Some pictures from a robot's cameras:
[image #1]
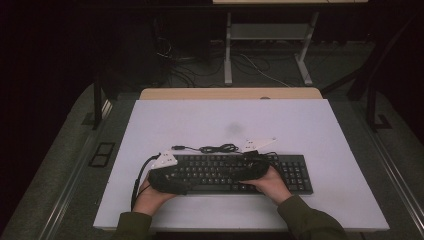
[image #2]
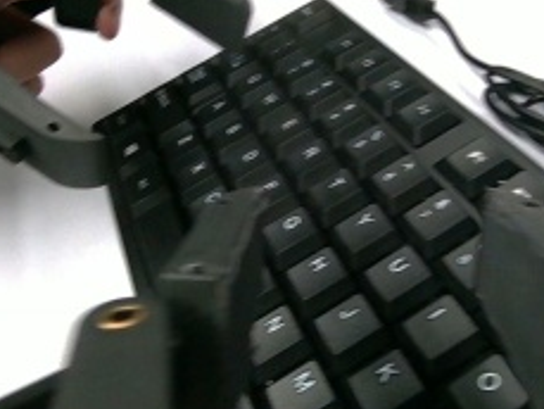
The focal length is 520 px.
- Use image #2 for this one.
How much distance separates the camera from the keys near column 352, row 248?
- 148 millimetres
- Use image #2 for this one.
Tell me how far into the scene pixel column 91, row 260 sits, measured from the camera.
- 211 millimetres
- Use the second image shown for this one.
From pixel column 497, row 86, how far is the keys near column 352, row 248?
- 89 millimetres
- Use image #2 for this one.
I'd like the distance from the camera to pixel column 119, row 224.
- 199 millimetres
